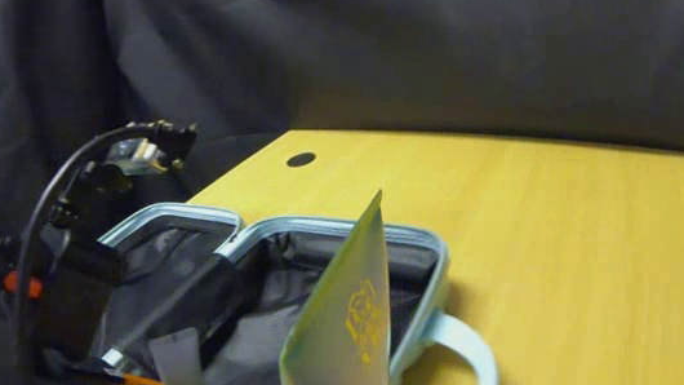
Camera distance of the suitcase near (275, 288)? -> about 477 millimeters
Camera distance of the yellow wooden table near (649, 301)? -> about 312 millimeters
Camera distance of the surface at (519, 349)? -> about 316 millimeters
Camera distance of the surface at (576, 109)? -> about 560 millimeters
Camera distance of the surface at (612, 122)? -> about 540 millimeters
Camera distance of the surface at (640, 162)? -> about 517 millimeters
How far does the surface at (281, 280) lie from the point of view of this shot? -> about 484 millimeters
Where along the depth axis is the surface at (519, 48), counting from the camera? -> about 548 millimeters
